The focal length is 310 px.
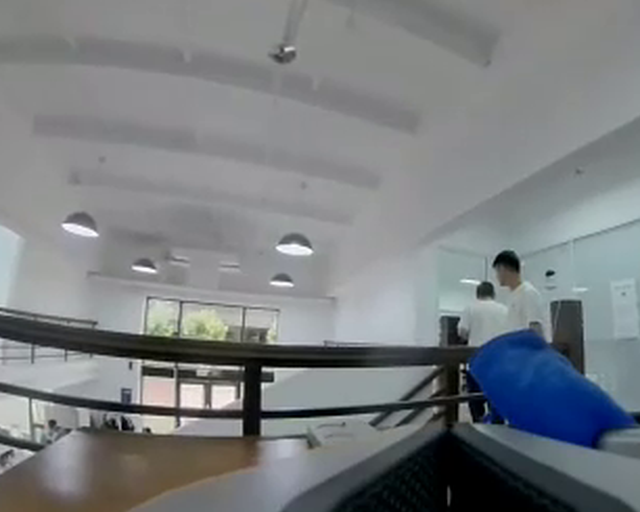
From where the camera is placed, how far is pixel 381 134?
3906 millimetres

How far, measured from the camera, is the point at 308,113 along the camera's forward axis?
3.769 m

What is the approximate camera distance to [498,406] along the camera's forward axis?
151mm

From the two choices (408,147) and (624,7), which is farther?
(408,147)

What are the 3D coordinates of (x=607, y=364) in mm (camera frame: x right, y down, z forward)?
(3021, 1223, 2347)

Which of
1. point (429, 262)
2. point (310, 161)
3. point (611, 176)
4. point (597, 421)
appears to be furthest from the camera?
point (310, 161)

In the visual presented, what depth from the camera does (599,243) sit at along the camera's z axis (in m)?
2.694

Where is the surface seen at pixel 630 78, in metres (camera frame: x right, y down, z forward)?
(1.532, -1.017, 1.007)

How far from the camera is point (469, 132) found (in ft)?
8.629

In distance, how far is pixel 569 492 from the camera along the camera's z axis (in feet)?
0.142

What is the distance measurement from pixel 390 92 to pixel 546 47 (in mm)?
1794

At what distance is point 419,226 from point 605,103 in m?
2.308

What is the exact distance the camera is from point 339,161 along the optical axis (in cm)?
456.9

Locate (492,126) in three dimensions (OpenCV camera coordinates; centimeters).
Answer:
(137.2, -113.3, 227.3)

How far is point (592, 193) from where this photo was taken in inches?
106.92

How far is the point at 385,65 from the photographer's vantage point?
2905 mm

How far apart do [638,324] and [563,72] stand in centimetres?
266.5

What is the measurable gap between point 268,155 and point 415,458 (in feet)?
15.863

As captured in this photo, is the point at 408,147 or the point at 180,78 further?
the point at 408,147

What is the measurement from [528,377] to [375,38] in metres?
3.244

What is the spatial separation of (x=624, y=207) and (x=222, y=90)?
4691 millimetres

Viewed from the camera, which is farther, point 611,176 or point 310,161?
point 310,161

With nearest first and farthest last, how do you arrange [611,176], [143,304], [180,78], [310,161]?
1. [611,176]
2. [180,78]
3. [310,161]
4. [143,304]
